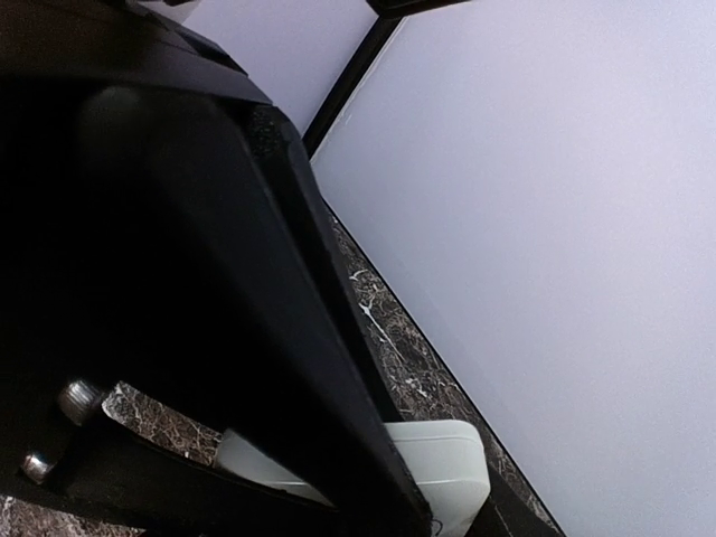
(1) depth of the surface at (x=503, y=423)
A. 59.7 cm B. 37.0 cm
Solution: A. 59.7 cm
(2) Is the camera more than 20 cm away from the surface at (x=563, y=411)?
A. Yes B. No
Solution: A. Yes
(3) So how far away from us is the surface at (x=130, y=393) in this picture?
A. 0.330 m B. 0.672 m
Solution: A. 0.330 m
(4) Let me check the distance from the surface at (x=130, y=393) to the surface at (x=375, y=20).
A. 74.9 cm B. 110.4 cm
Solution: A. 74.9 cm
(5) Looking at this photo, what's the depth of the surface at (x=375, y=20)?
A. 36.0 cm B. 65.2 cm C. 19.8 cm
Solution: B. 65.2 cm
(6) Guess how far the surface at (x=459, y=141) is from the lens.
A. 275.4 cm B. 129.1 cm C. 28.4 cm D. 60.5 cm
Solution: D. 60.5 cm
